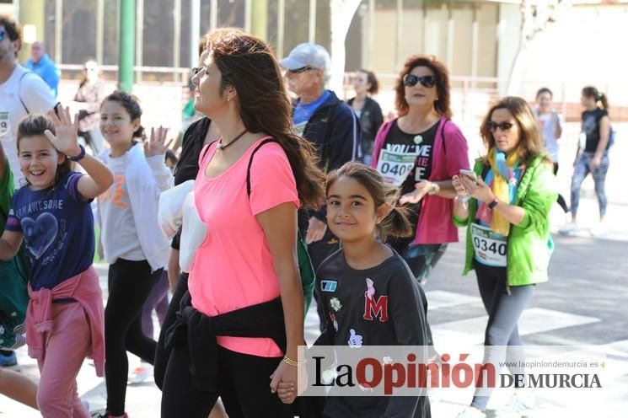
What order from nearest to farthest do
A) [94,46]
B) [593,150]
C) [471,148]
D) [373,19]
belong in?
[593,150], [471,148], [94,46], [373,19]

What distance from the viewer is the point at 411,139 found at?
650 cm

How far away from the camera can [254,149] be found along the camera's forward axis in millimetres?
3562

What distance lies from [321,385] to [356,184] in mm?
786

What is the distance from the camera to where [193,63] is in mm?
12398

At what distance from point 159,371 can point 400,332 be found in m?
0.97

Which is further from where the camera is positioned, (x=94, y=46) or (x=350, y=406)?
(x=94, y=46)

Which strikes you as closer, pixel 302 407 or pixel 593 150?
pixel 302 407

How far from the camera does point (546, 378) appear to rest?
21.1ft

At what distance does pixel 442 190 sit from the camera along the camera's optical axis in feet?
20.5

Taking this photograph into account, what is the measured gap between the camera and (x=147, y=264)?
18.2ft

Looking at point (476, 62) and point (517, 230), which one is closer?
point (517, 230)

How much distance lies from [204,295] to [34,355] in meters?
1.58

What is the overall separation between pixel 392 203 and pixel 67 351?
5.66 feet

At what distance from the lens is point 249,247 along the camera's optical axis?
139 inches

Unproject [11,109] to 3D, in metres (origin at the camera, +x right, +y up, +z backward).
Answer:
(-1.85, 0.61, -6.26)

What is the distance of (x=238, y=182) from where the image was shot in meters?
3.53

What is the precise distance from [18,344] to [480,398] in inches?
99.2

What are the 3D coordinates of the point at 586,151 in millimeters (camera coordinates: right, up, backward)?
(3840, 814, -14422)

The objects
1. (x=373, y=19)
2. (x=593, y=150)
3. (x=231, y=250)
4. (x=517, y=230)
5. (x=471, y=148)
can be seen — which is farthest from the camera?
(x=373, y=19)

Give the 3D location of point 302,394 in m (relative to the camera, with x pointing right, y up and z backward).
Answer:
(-0.04, -0.67, -3.66)

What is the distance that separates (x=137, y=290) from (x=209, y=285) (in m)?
1.97

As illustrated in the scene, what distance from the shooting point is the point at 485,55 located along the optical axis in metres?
44.3
